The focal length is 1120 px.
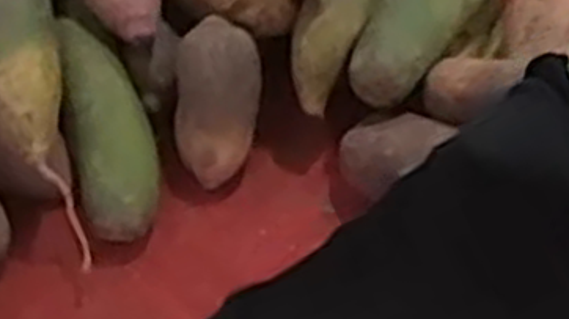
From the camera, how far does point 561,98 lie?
406 mm

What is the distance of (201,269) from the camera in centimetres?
79.7

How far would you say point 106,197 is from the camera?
759mm

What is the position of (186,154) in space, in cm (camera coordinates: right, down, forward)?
(-7.0, -0.3, 79.9)

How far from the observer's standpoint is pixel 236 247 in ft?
2.651

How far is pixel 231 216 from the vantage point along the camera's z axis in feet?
2.663

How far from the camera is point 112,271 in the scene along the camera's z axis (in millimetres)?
782

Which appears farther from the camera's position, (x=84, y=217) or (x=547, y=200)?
(x=84, y=217)

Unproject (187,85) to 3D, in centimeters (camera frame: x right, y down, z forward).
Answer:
(-6.7, -5.1, 77.8)

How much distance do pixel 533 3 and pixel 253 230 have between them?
0.252 metres

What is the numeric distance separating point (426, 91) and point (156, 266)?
224 mm

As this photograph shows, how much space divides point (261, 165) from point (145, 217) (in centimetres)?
10.2

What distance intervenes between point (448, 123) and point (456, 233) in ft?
1.330

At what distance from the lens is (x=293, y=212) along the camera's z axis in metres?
0.821

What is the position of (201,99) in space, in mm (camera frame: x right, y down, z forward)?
(-57, -41, 771)

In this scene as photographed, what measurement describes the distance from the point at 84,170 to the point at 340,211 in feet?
0.623

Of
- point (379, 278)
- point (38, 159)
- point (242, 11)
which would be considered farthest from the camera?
point (242, 11)

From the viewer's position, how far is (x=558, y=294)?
0.333 m

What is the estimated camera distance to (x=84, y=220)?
766 millimetres

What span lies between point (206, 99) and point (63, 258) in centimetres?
14.9

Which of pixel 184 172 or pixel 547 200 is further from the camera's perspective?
pixel 184 172

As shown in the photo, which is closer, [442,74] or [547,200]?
[547,200]

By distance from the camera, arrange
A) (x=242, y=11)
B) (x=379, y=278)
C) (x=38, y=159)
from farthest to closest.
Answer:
(x=242, y=11)
(x=38, y=159)
(x=379, y=278)
